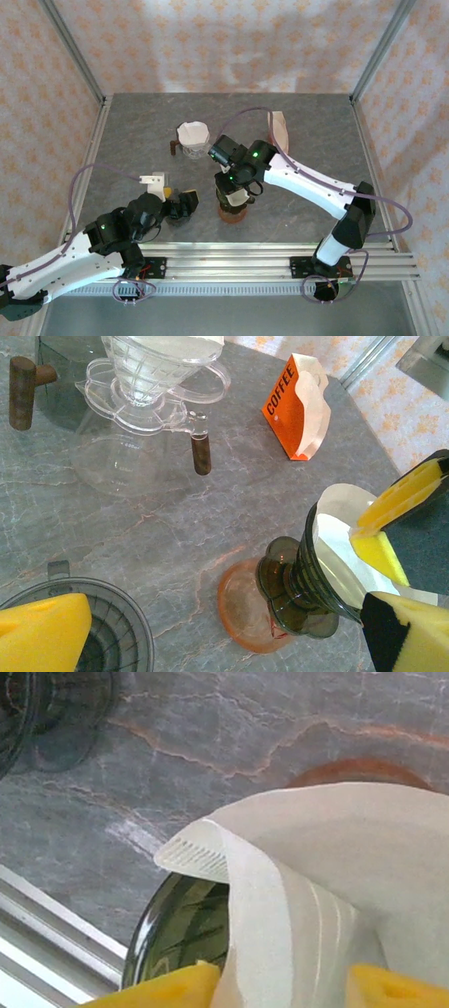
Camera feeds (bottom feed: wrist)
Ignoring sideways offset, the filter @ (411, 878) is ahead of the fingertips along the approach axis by 3.9 centimetres.
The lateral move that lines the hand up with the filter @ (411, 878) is 3.2 centimetres right.
